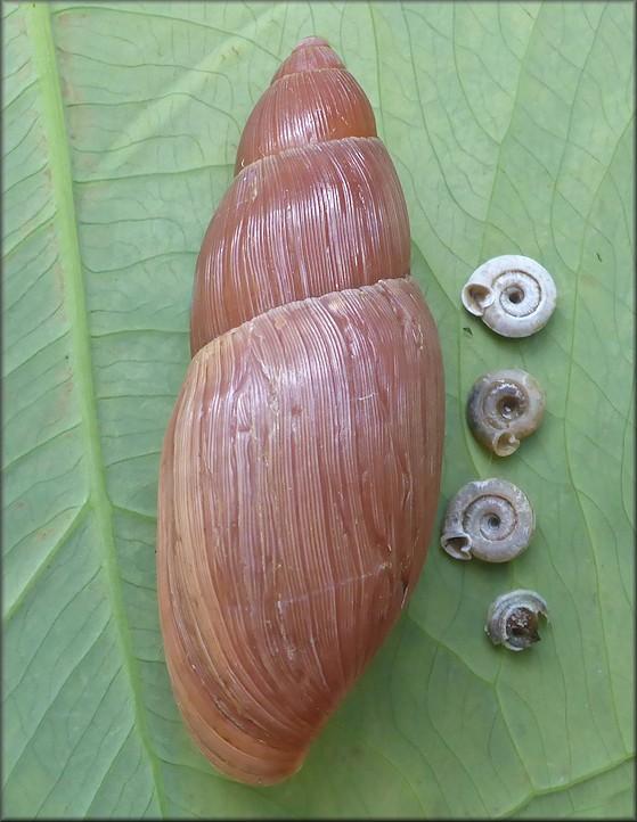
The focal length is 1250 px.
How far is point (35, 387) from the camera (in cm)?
11.5
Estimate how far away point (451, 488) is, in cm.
11.6
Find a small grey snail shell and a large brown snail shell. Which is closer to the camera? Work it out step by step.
Small grey snail shell: pixel (511, 295), depth ≈ 11.7 cm
Large brown snail shell: pixel (300, 430), depth ≈ 9.6 cm
Compare the depths: 9.6 < 11.7
Closer to the camera: large brown snail shell
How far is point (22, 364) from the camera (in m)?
0.12
